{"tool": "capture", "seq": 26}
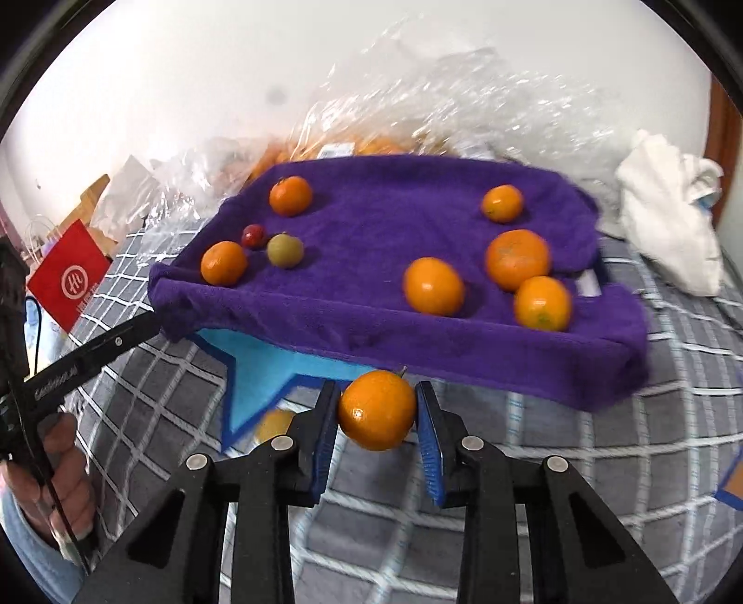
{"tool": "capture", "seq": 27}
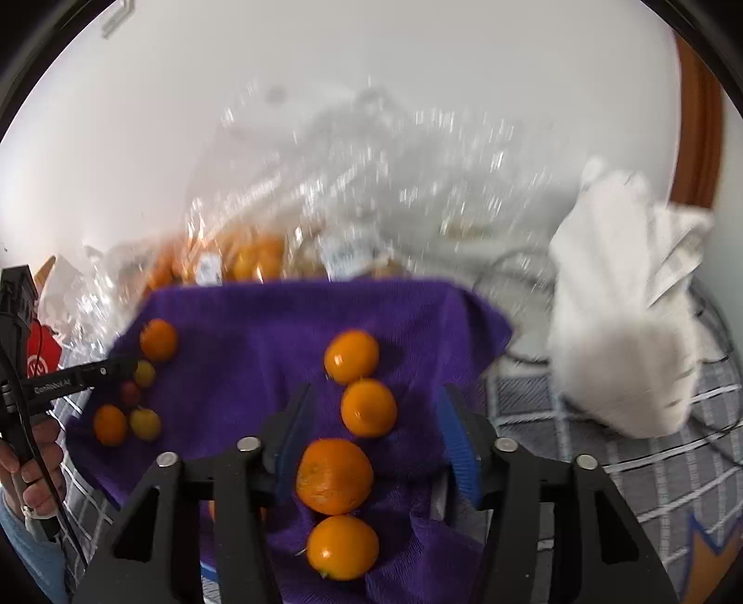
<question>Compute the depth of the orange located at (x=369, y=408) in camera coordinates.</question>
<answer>Maybe 146 mm.</answer>
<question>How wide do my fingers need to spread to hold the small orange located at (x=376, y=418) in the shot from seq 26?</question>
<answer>Probably around 29 mm.</answer>
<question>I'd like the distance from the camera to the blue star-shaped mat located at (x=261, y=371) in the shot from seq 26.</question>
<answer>It's about 164 mm away.</answer>
